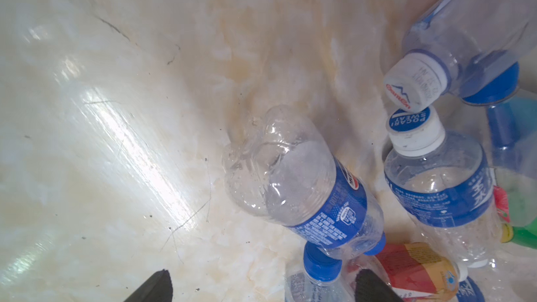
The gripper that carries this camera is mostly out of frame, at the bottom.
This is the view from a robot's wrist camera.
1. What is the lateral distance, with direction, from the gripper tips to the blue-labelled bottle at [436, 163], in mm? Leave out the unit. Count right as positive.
120
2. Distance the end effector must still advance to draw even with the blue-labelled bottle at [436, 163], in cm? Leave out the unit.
7.0
